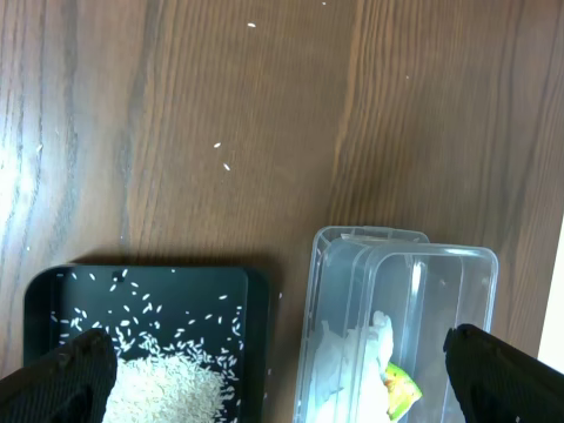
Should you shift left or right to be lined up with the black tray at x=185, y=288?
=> Left.
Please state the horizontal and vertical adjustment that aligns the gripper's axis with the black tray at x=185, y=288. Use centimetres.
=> 8.4 cm to the left / 14.3 cm down.
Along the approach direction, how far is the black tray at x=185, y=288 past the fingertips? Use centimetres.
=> 21.1 cm.
